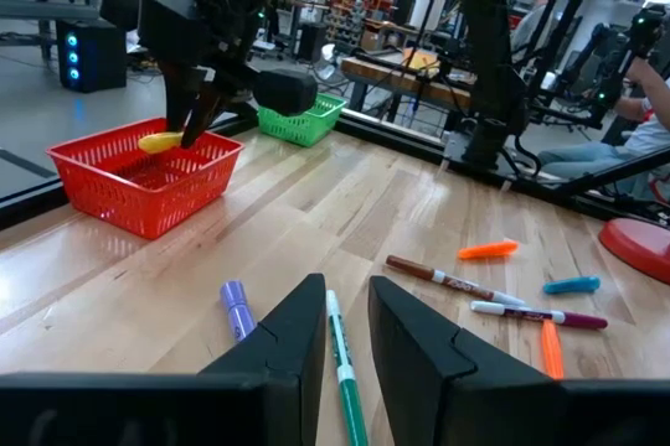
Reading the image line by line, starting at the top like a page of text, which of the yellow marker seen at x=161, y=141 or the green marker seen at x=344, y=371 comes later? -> The green marker
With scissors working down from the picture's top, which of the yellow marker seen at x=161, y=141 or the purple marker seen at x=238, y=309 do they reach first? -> The yellow marker
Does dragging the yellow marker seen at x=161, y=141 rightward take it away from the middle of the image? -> No
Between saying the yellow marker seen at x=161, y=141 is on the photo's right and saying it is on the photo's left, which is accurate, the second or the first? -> The second
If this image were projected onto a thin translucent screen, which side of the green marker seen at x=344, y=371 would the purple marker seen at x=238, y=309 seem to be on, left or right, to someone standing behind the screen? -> Right
